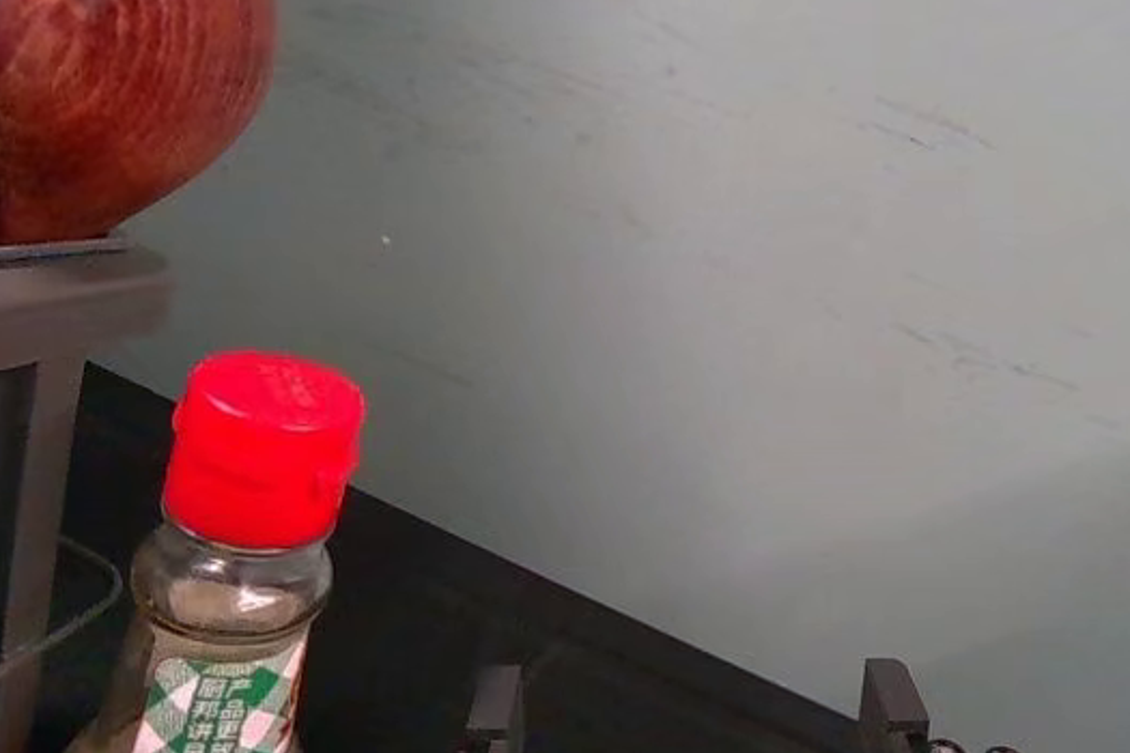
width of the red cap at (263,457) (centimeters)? 2.9 centimeters
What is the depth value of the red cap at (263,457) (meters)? 0.138 meters
